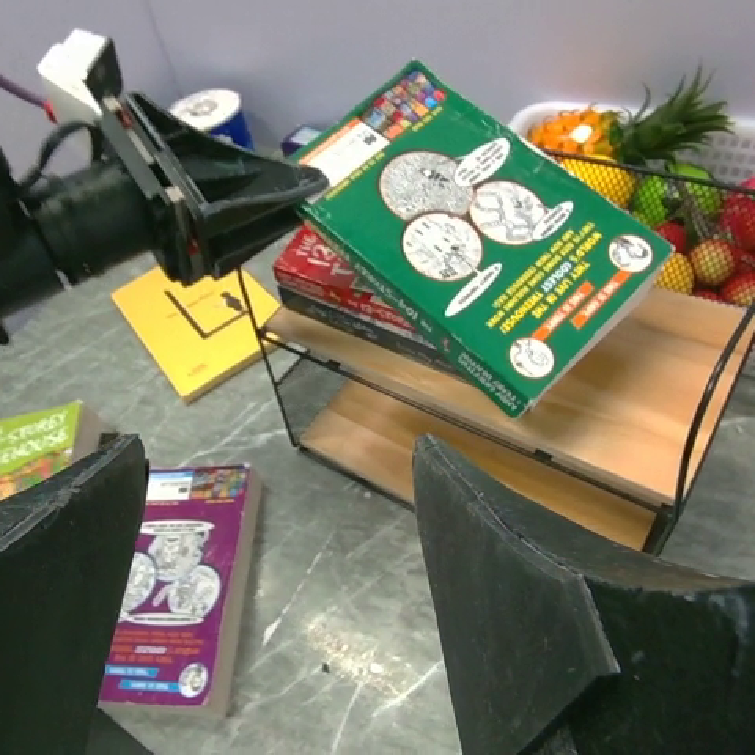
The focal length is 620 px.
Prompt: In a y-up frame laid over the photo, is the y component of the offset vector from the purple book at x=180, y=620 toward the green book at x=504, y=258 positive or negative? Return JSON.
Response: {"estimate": "positive"}

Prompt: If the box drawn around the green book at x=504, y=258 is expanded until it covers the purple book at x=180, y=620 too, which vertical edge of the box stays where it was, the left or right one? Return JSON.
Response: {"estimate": "right"}

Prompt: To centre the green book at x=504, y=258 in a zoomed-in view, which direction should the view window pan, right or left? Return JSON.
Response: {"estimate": "right"}

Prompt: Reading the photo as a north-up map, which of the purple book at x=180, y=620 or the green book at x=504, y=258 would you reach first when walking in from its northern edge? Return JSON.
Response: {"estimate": "the green book"}

